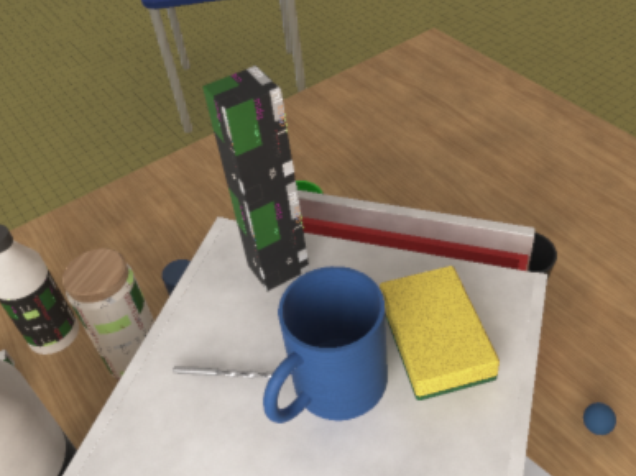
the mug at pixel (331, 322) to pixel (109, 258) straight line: 25.6 cm
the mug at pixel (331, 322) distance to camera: 55.1 cm
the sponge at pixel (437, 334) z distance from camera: 53.5 cm
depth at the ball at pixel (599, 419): 64.8 cm
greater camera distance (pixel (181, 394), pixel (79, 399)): pixel (79, 399)
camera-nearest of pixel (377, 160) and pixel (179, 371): pixel (179, 371)
